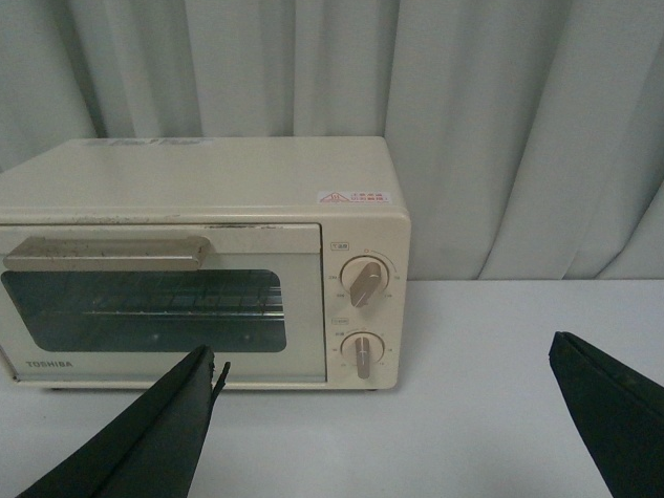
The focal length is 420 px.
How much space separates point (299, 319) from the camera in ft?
1.110

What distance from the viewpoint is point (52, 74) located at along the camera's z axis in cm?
42.2

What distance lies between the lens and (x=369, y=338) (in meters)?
0.345

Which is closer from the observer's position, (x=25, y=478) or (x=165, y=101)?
(x=25, y=478)

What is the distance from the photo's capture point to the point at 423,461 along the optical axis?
13.65 inches

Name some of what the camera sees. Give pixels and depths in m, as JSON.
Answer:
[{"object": "handle", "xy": [106, 251], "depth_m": 0.283}]

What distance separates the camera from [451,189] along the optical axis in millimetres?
495

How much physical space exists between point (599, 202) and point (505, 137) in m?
0.147

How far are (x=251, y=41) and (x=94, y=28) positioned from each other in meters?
0.158

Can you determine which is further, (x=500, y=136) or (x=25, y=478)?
(x=500, y=136)

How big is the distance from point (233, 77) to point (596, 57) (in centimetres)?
34.9

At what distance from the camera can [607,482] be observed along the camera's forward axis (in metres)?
0.083

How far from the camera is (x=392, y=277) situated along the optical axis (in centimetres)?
31.2

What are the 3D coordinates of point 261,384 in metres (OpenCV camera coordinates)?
(-0.063, 0.122, 0.375)

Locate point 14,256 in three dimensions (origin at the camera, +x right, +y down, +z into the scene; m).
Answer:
(-0.214, 0.005, 0.278)

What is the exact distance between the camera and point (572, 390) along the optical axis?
0.302ft

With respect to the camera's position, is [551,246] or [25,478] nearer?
[25,478]

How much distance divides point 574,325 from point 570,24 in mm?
326
